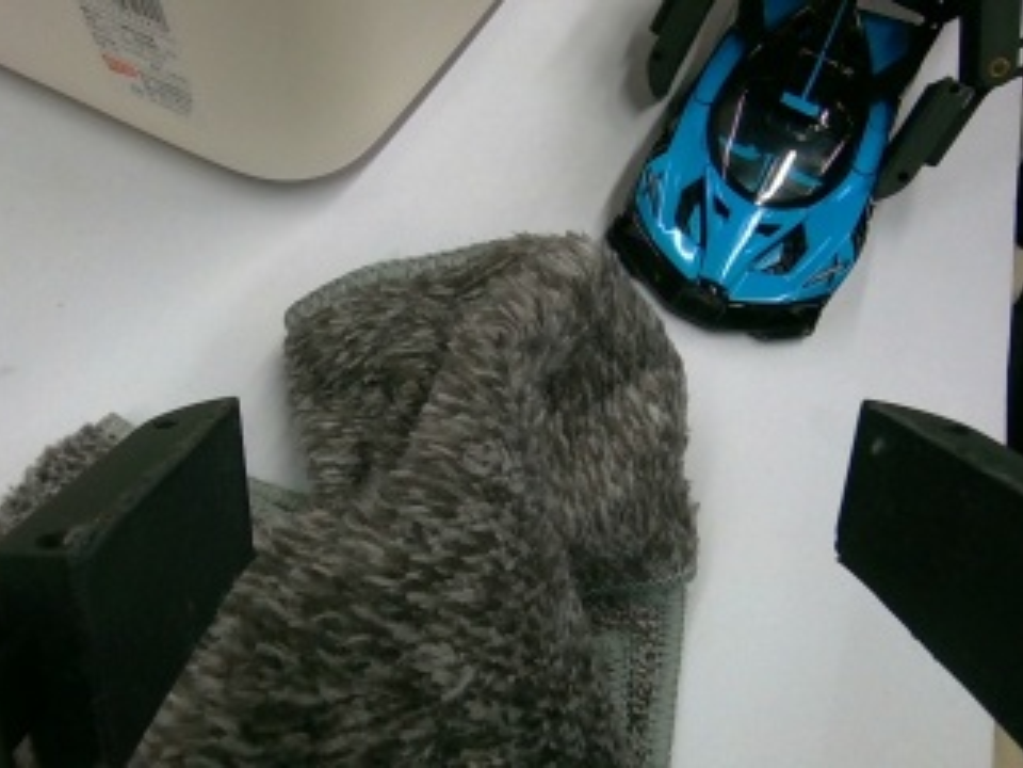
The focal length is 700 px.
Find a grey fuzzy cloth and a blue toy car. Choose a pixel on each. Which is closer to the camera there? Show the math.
Grey fuzzy cloth: at (445, 625), depth ≈ 9.3 cm
Blue toy car: at (740, 228), depth ≈ 19.6 cm
Comparison: 9.3 < 19.6
Closer to the camera: grey fuzzy cloth
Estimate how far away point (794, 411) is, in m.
0.196
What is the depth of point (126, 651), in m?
0.064
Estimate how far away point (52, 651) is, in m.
0.058
